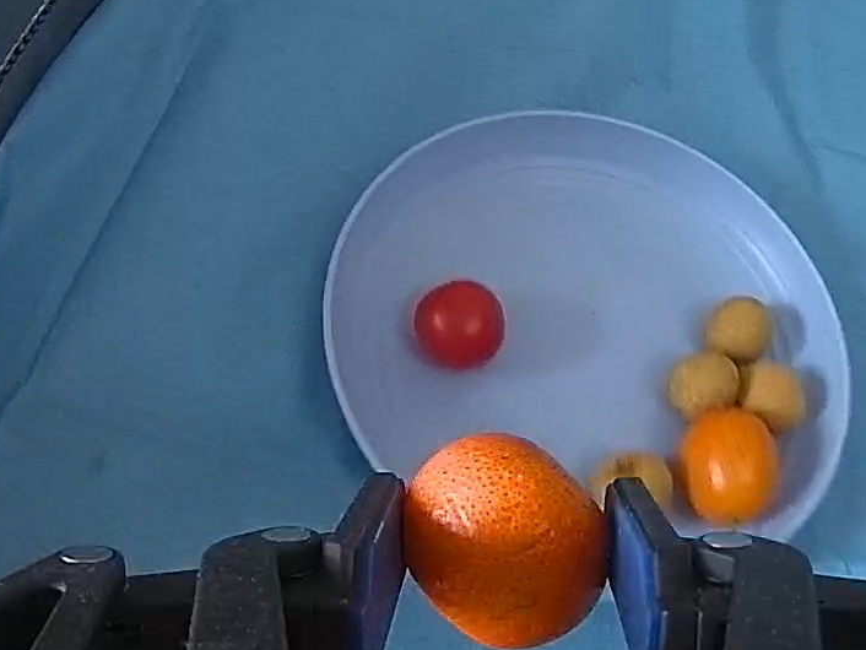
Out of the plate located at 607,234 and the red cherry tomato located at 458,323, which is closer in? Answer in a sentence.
The plate located at 607,234 and the red cherry tomato located at 458,323 differ in depth, and the closer of them is the red cherry tomato.
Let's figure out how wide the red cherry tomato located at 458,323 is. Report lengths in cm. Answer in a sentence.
The breadth of the red cherry tomato located at 458,323 is about 3.0 centimetres.
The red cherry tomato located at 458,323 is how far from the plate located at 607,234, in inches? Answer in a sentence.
distance from the plate located at 607,234 to the red cherry tomato located at 458,323 is roughly 3.2 inches
